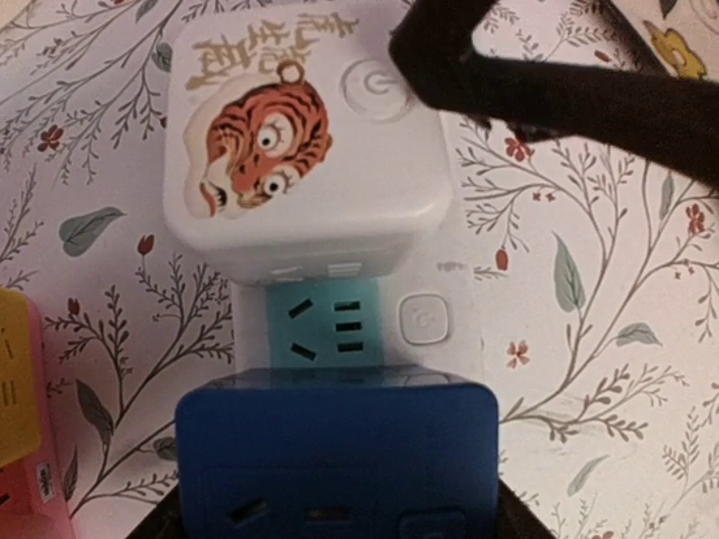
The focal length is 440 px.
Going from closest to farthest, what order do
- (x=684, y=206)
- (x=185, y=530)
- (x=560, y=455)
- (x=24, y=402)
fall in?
(x=185, y=530) < (x=24, y=402) < (x=560, y=455) < (x=684, y=206)

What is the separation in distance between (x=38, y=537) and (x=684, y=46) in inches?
15.02

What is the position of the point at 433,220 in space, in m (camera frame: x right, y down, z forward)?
(0.014, -0.009, 0.081)

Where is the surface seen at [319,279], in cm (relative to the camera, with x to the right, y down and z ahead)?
(-1.2, 0.3, 13.3)

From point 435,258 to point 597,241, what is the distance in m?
0.089

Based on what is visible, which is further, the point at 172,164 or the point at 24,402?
the point at 24,402

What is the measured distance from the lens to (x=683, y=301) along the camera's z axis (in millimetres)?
174

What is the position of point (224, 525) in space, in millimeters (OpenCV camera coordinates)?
(-23, 45, 67)

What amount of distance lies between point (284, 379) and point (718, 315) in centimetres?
21.6

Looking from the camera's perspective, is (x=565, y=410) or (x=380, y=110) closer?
(x=380, y=110)

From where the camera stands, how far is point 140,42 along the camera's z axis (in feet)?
0.585

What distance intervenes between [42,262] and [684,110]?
0.215 metres

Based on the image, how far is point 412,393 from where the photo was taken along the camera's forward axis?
2.83 inches

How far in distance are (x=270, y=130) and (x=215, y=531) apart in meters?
0.075

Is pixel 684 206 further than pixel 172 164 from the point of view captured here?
Yes

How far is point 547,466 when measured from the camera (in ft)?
0.522

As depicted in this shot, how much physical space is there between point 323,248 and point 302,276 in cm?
2.9

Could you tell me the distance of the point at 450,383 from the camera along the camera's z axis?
74mm

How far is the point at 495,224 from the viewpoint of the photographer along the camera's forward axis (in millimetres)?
173

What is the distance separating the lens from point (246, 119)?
3.13 inches

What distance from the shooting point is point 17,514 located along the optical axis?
4.36 inches

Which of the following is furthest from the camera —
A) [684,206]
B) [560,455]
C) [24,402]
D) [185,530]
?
[684,206]

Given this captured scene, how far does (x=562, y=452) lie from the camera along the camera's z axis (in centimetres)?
16.0
